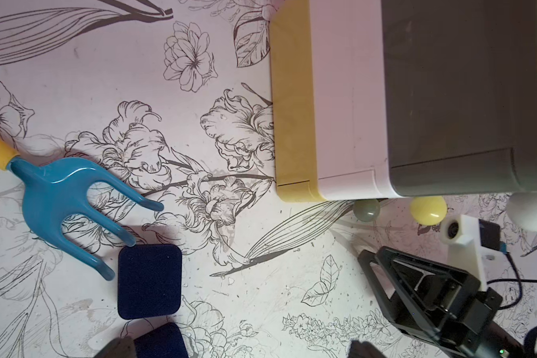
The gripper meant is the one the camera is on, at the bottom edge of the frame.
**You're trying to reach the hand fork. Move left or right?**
Left.

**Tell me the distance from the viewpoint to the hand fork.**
~220mm.

